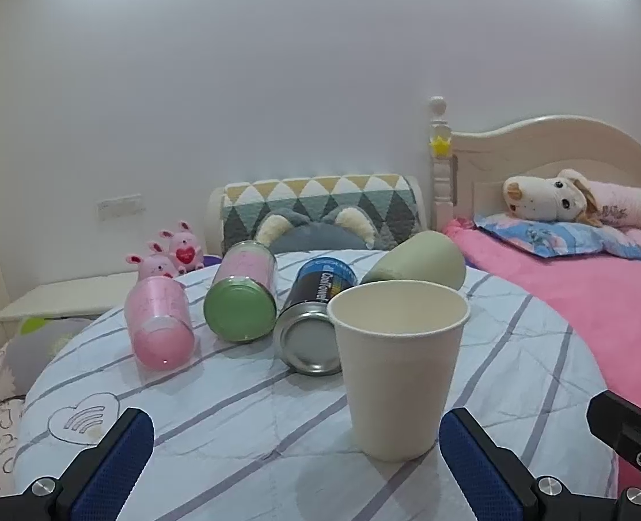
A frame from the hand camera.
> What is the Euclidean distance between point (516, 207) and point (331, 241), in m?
approximately 0.692m
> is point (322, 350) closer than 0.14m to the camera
no
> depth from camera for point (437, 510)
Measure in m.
approximately 0.135m
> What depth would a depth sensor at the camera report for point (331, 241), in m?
approximately 1.034m
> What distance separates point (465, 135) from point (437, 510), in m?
approximately 1.333m
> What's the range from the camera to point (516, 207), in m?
approximately 1.129m
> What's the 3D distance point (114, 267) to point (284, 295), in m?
approximately 1.338m
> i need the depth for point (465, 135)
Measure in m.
approximately 1.217m
